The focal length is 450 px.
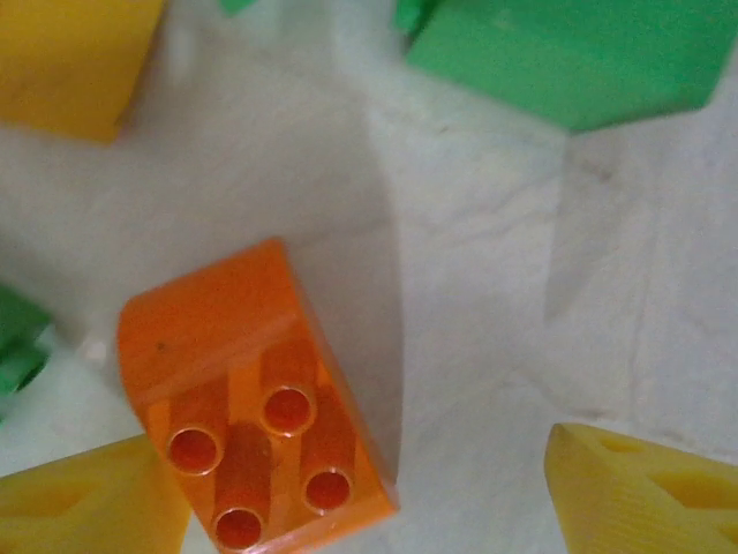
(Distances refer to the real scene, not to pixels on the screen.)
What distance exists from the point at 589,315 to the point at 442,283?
35mm

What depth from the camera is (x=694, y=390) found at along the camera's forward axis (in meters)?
0.107

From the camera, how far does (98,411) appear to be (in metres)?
0.091

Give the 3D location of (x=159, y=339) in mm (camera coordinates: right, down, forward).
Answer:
(-34, 10, 75)

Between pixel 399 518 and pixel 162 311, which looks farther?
pixel 399 518

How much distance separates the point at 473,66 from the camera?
0.074 meters

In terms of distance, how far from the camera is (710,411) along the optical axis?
0.108 metres

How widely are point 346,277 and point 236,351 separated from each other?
28 millimetres

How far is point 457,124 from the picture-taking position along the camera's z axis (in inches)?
3.46

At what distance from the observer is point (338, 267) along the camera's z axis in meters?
0.091

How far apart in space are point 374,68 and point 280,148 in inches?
0.90

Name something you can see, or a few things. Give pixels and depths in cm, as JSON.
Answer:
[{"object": "orange brick", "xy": [249, 398], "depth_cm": 7.3}]

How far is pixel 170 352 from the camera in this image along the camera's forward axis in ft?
0.241

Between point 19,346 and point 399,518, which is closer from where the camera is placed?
point 19,346

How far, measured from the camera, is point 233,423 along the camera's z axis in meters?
0.073

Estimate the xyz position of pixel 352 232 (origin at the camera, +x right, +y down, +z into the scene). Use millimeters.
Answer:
(-2, -9, 90)

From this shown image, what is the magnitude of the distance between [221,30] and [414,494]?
0.103 meters
